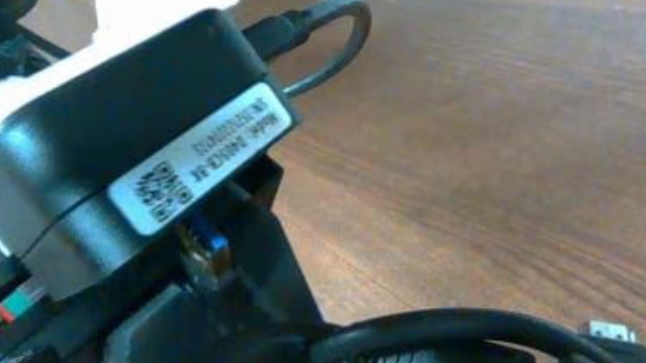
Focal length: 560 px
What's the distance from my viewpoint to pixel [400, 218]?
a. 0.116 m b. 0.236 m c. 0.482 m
c
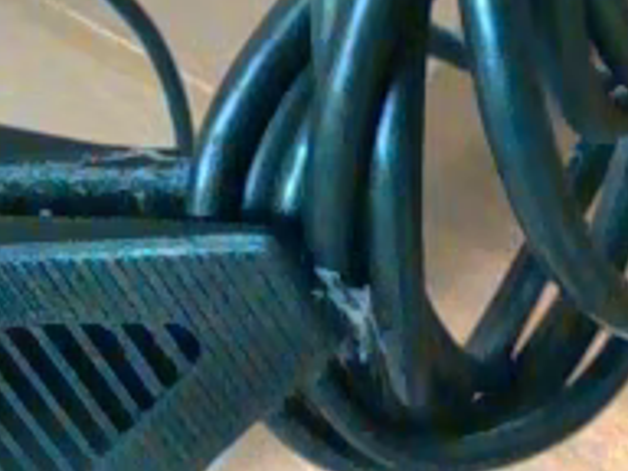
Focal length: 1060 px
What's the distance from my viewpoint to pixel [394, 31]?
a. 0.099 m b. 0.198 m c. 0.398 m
a
